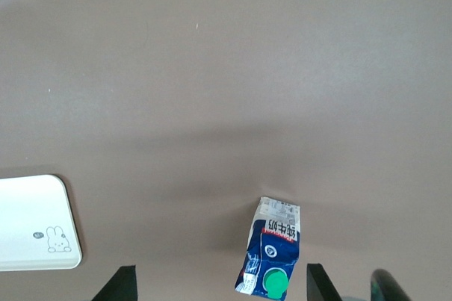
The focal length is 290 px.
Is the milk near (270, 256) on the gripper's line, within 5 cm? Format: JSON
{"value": false}
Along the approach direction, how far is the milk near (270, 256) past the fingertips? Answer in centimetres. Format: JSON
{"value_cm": 20.1}
